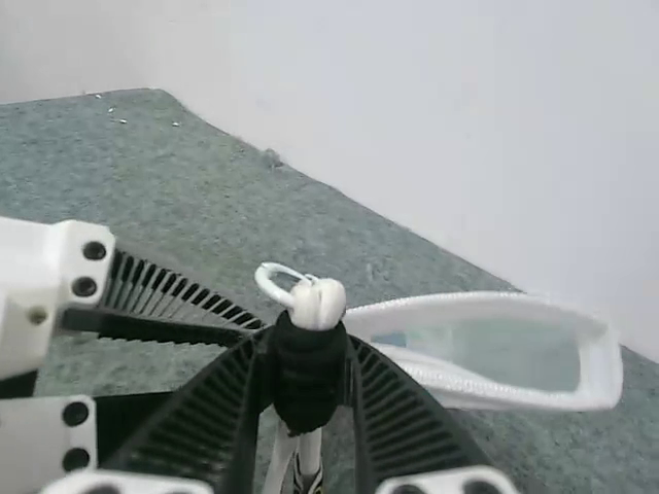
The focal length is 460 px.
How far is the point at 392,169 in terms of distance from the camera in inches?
20.39

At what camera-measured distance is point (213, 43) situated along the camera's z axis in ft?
1.962

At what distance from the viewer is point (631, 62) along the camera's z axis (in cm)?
36.3

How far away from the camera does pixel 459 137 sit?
46.2cm

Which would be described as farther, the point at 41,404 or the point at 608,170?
the point at 608,170

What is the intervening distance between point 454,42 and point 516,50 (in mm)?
57

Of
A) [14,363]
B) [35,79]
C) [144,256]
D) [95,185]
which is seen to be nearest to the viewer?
[14,363]

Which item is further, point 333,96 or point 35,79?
point 35,79

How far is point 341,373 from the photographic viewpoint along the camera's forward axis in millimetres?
121

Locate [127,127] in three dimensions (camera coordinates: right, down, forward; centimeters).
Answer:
(-27.1, -15.3, 59.3)

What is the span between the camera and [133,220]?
445 mm

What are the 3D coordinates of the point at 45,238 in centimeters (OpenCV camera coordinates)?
(-7.5, -0.2, 12.0)

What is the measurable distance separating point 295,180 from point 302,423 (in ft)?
1.508

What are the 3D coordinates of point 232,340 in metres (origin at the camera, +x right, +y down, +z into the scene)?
(-0.038, 0.033, 0.163)

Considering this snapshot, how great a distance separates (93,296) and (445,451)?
9.7cm

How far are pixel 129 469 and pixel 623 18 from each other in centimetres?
43.5

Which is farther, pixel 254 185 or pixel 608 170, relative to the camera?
pixel 254 185

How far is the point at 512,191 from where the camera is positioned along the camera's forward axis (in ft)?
1.481

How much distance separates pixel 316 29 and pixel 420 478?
51.4 cm

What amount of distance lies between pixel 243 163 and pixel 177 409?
0.516 m

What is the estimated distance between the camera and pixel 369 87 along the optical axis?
0.498m

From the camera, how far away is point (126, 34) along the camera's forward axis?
68.3 centimetres

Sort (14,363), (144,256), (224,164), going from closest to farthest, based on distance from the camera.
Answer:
(14,363), (144,256), (224,164)
